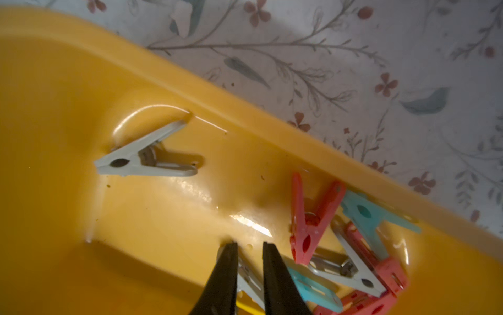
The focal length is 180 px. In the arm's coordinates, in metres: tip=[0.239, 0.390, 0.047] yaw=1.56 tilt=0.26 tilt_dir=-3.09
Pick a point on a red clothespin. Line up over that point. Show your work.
Red clothespin: pixel (310, 224)
Going straight down, the gripper lands at: (251, 223)
Offset right in the picture ≈ 0.037 m
Offset up in the picture ≈ 0.006 m
Picture right, in the arm's axes = (cos(yaw), sin(yaw)) = (cos(1.56), sin(1.56)) = (0.011, 1.000)
Picture up, in the arm's axes = (-sin(yaw), cos(yaw)) = (-1.000, 0.011)
Move = offset right × picture right + offset up × picture up = 0.037 × (0.011, 1.000) + 0.006 × (-1.000, 0.011) = (-0.006, 0.037) m
Target = tip + move = (0.239, 0.390) + (-0.006, 0.037) = (0.233, 0.427) m
Length of the move = √((-0.006)² + 0.037²) = 0.037 m
Lined up before the move (within 0.02 m)? 0.037 ≥ 0.02, so no
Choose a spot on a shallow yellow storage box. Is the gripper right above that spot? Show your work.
Shallow yellow storage box: pixel (109, 244)
Going straight down, the gripper lands at: (251, 223)
Offset right in the picture ≈ -0.102 m
Offset up in the picture ≈ -0.017 m
Picture right, in the arm's axes = (cos(yaw), sin(yaw)) = (cos(1.56), sin(1.56)) = (0.011, 1.000)
Picture up, in the arm's axes = (-sin(yaw), cos(yaw)) = (-1.000, 0.011)
Move = offset right × picture right + offset up × picture up = -0.102 × (0.011, 1.000) + (-0.017) × (-1.000, 0.011) = (0.016, -0.102) m
Target = tip + move = (0.239, 0.390) + (0.016, -0.102) = (0.255, 0.288) m
Length of the move = √(0.016² + (-0.102)²) = 0.103 m
Lined up (within 0.02 m)? 0.103 ≥ 0.02, so no
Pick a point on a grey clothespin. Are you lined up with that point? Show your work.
Grey clothespin: pixel (131, 160)
Going straight down, the gripper lands at: (251, 223)
Offset right in the picture ≈ -0.068 m
Offset up in the picture ≈ 0.045 m
Picture right, in the arm's axes = (cos(yaw), sin(yaw)) = (cos(1.56), sin(1.56)) = (0.011, 1.000)
Picture up, in the arm's axes = (-sin(yaw), cos(yaw)) = (-1.000, 0.011)
Move = offset right × picture right + offset up × picture up = -0.068 × (0.011, 1.000) + 0.045 × (-1.000, 0.011) = (-0.046, -0.068) m
Target = tip + move = (0.239, 0.390) + (-0.046, -0.068) = (0.193, 0.322) m
Length of the move = √((-0.046)² + (-0.068)²) = 0.082 m
Lined up (within 0.02 m)? 0.082 ≥ 0.02, so no
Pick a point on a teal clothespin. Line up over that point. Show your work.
Teal clothespin: pixel (365, 213)
Going straight down, the gripper lands at: (251, 223)
Offset right in the picture ≈ 0.071 m
Offset up in the picture ≈ 0.014 m
Picture right, in the arm's axes = (cos(yaw), sin(yaw)) = (cos(1.56), sin(1.56)) = (0.011, 1.000)
Picture up, in the arm's axes = (-sin(yaw), cos(yaw)) = (-1.000, 0.011)
Move = offset right × picture right + offset up × picture up = 0.071 × (0.011, 1.000) + 0.014 × (-1.000, 0.011) = (-0.013, 0.071) m
Target = tip + move = (0.239, 0.390) + (-0.013, 0.071) = (0.226, 0.461) m
Length of the move = √((-0.013)² + 0.071²) = 0.072 m
Lined up before the move (within 0.02 m)? 0.072 ≥ 0.02, so no
